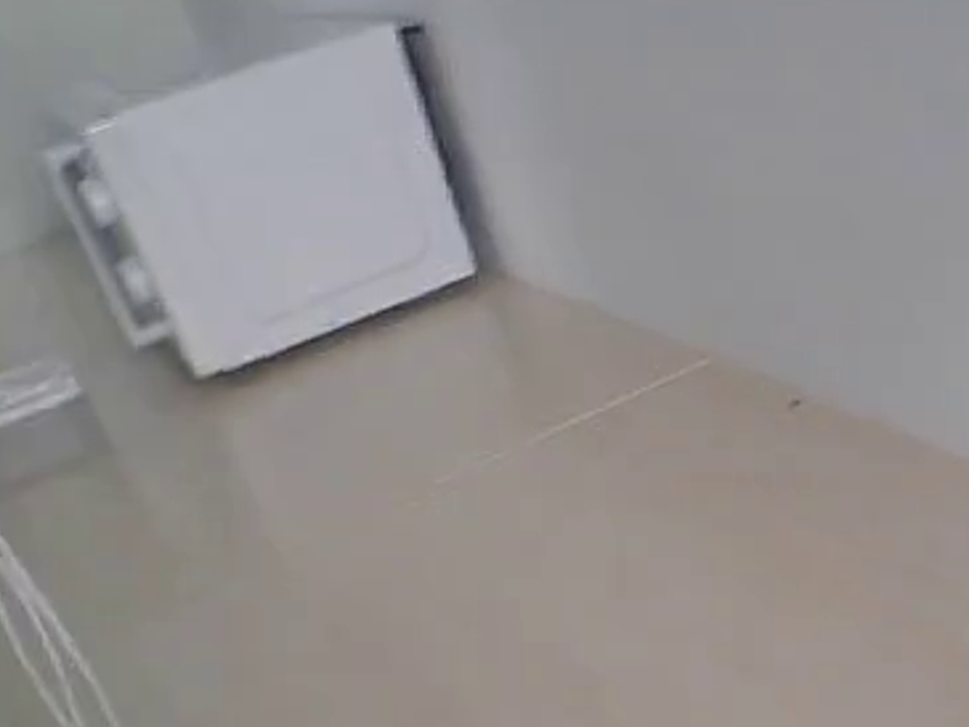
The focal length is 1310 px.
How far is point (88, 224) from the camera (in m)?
1.224
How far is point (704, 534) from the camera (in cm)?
79.3
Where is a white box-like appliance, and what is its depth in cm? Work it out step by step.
Position in the image: (274, 202)
Opposite edges: (140, 252), (436, 150)
Size in the image = √((436 − 140)² + (252 − 150)²) = 313 px
Real size ≈ 29.7 cm
Depth = focal length × real size ÷ size in the image = 1310 × 29.7 ÷ 313 = 124.3 cm
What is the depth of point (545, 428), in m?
0.981
